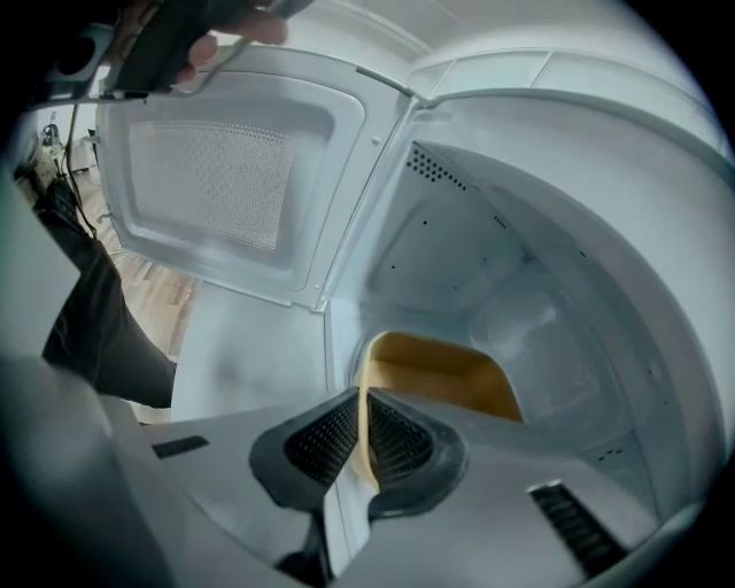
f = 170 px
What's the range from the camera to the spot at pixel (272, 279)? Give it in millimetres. 187
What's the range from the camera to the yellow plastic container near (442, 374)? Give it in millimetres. 161
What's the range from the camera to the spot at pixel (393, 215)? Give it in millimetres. 136
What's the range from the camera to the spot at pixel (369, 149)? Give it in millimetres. 99
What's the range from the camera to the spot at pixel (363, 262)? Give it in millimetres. 170
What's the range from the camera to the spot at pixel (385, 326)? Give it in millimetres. 222
